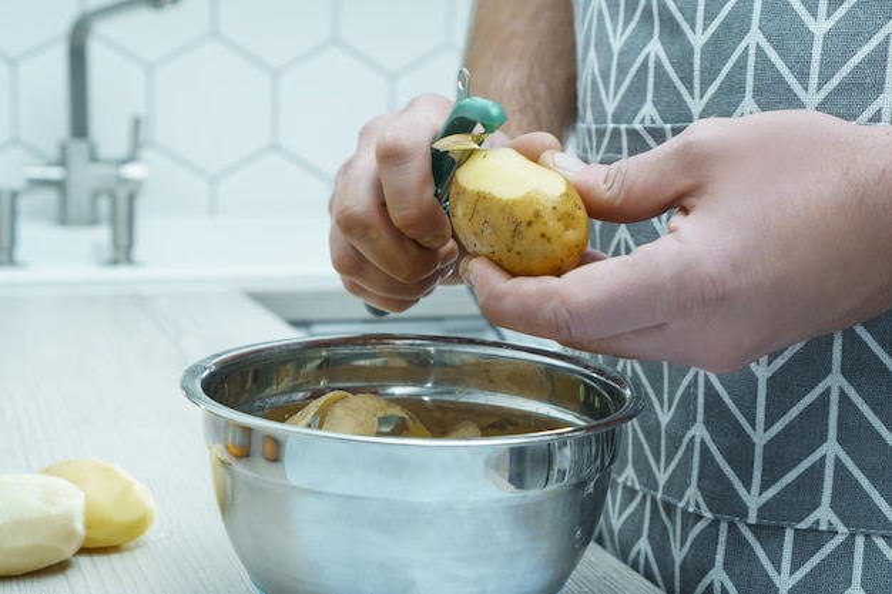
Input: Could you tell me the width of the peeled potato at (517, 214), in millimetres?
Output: I'd say 61 millimetres.
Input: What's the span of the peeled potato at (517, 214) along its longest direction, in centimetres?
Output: I'd guess 8.6 centimetres.
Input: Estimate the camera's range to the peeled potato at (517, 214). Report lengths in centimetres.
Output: 92.3 centimetres from the camera.
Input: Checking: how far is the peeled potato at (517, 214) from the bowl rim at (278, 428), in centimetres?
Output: roughly 18.8 centimetres
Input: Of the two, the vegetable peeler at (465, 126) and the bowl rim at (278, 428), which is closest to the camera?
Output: It's the bowl rim.
